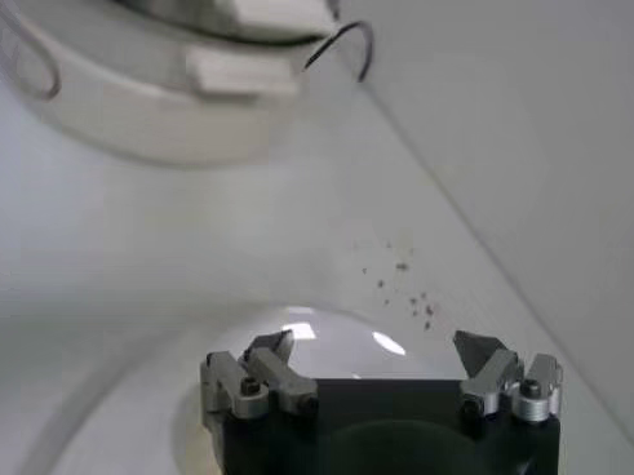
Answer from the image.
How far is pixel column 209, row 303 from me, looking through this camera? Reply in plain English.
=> The depth is 33.1 centimetres.
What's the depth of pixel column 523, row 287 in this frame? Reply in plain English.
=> Roughly 46.8 centimetres from the viewpoint.
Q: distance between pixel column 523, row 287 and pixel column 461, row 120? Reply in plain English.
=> Estimated: 21.5 centimetres.
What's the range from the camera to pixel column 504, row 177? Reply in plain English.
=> Its depth is about 48.5 centimetres.
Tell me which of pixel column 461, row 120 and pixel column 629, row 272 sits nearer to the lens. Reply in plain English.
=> Pixel column 629, row 272, it seems.
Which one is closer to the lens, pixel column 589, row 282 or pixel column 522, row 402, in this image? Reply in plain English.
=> Pixel column 522, row 402, I think.
